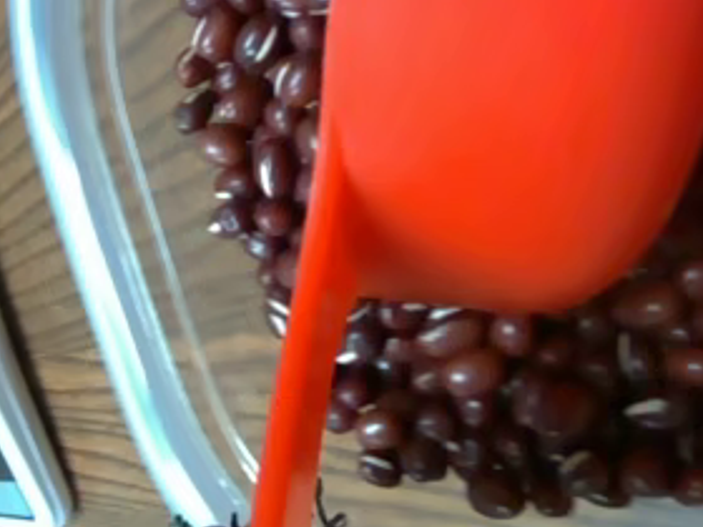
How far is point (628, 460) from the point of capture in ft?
0.329

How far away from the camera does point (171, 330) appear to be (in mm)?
227

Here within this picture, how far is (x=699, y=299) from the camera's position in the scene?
0.096m

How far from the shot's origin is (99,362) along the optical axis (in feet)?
0.842

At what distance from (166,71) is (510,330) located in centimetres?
13.0

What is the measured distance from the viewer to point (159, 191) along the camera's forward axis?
0.215 meters

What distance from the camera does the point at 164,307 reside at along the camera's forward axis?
22.7 cm

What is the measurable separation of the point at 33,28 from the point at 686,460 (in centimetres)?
9.6

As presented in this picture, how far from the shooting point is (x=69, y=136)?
106 millimetres

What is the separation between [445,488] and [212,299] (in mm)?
77

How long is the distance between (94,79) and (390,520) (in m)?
0.140

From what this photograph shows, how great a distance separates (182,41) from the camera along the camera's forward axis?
0.638ft

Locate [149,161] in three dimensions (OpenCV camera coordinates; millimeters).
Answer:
(-54, -27, 214)

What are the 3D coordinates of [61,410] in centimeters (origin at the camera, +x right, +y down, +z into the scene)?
(-10.3, 5.2, 28.0)

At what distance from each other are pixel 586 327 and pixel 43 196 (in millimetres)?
197

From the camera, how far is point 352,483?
0.196 meters

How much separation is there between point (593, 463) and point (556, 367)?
0.040 ft

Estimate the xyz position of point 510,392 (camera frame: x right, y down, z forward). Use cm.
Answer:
(2.0, 1.6, 10.5)
